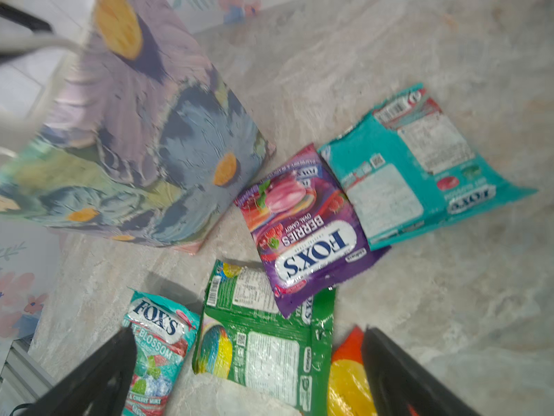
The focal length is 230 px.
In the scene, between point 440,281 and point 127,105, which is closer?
point 127,105

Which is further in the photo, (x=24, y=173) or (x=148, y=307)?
(x=148, y=307)

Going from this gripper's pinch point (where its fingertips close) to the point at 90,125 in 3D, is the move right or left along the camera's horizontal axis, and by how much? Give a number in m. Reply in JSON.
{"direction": "left", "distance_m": 0.091}

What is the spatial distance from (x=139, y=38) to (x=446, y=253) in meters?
0.31

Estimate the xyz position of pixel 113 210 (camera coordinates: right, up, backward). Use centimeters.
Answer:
(-12.9, -0.2, -16.8)

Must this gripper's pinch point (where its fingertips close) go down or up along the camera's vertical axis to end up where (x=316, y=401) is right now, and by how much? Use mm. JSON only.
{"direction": "down", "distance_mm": 131}

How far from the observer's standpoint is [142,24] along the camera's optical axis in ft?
0.42

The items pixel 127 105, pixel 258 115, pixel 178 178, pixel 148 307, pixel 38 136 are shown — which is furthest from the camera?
pixel 258 115

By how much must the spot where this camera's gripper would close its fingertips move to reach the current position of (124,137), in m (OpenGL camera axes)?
(-0.084, 0.092, -0.043)

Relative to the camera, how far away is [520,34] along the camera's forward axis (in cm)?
28.9

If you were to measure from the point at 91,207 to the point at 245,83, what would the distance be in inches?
13.52

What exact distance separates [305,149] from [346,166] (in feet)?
0.20

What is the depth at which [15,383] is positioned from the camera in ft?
1.40

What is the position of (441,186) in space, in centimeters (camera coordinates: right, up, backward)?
(15.9, 2.0, -24.9)

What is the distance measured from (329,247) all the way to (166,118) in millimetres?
207

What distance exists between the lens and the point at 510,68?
11.15 inches

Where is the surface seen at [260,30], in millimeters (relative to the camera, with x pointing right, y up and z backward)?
(-35, 313, -439)

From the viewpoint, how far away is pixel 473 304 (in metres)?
0.24

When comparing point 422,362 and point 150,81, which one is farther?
point 422,362

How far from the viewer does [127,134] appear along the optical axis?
13.8cm

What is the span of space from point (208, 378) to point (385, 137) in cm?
35.9

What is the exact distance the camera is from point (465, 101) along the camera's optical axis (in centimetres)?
28.9

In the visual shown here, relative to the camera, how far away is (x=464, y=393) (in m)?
0.23

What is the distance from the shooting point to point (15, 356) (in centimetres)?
45.1

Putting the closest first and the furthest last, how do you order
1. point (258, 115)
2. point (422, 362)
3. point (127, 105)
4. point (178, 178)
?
point (127, 105)
point (178, 178)
point (422, 362)
point (258, 115)

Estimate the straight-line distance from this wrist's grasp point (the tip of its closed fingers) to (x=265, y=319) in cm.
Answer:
18.7

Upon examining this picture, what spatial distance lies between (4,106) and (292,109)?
33.3 cm
